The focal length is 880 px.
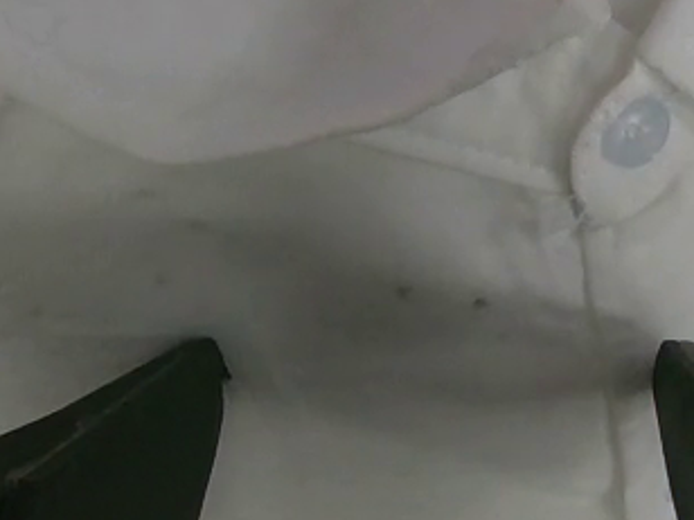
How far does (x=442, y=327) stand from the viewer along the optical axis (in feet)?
0.485

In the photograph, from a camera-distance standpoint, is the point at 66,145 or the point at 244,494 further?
the point at 244,494

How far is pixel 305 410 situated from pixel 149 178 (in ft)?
0.153

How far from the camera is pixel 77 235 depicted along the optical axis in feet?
0.438

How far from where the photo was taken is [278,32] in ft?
0.402

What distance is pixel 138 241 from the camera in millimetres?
136

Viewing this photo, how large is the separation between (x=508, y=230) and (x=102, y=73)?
6.5cm

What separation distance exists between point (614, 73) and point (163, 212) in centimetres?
7.2

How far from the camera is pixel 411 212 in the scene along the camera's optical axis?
14.0 centimetres

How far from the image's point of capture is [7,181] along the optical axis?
129 mm

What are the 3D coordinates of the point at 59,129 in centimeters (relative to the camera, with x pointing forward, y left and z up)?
(12.8, 3.9, 1.8)

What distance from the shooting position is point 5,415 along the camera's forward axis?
143 millimetres

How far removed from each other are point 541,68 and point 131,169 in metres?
0.063

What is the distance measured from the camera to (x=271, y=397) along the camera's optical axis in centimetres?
14.9

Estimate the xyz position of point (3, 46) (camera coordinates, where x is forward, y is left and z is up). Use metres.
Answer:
(0.120, 0.043, 0.027)

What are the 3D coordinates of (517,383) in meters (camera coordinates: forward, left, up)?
(0.154, -0.030, -0.022)

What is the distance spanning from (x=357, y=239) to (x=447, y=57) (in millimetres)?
33

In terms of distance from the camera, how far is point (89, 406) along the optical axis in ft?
0.379

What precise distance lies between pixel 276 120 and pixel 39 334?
5.0cm

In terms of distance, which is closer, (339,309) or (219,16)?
(219,16)

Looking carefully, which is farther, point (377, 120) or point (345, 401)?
point (345, 401)
